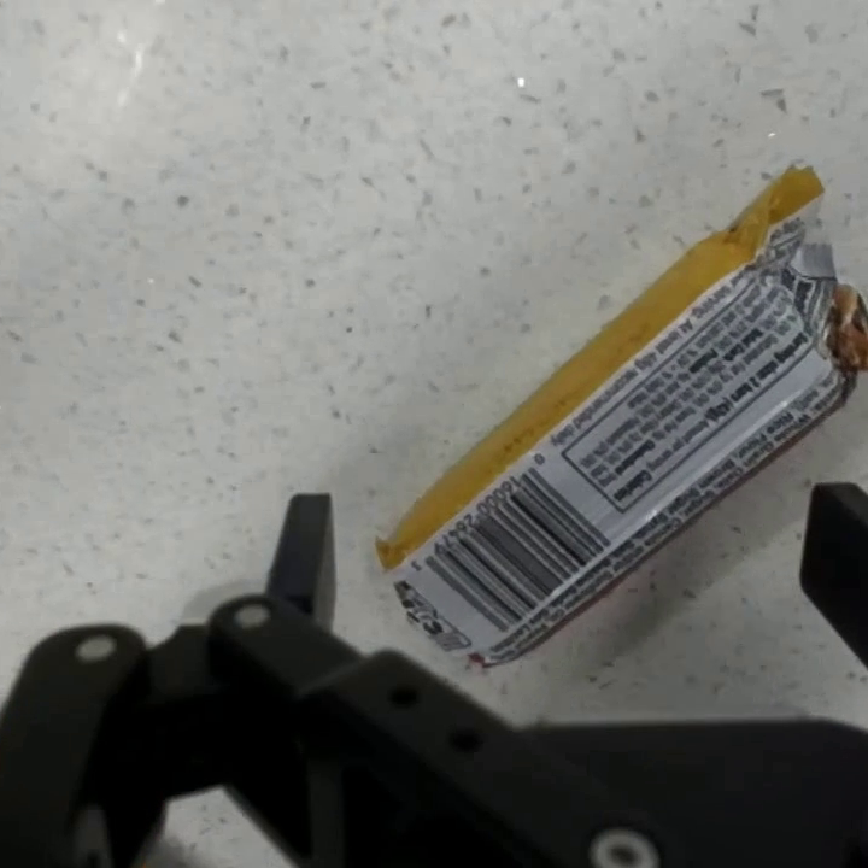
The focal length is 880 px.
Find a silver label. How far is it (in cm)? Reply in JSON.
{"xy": [627, 423], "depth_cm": 17.9}
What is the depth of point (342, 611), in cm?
22.7
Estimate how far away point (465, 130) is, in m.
0.19
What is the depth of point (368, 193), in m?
0.19
